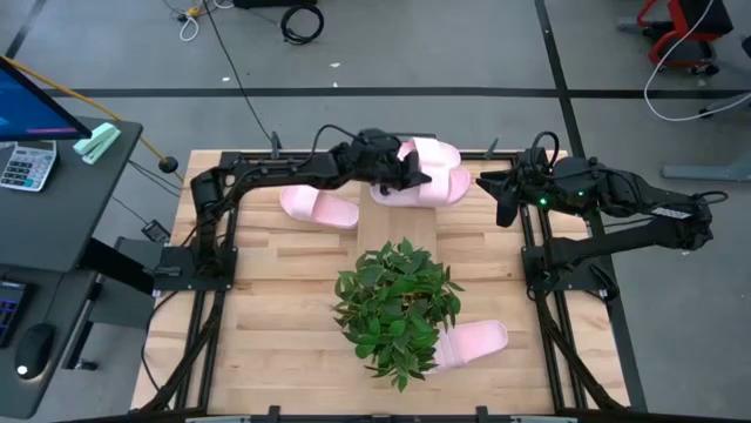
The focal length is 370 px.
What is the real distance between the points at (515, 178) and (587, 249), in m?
0.30
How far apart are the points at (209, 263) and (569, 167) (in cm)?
80.5
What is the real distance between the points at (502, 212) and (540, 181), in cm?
8.7
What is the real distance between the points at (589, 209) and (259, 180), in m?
0.60
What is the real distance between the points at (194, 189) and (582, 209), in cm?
70.4
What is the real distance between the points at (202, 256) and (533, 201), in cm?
73.7
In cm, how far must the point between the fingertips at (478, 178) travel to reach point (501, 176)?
4.5
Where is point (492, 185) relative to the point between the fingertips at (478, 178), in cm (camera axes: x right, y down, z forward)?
1.6, 1.7, -4.2
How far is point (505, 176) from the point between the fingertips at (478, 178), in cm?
5.2
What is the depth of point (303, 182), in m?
0.78
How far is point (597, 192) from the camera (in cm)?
61.0
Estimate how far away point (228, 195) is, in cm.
69.7
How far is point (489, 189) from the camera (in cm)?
73.2
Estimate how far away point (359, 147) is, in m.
0.77
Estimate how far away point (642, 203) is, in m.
0.61
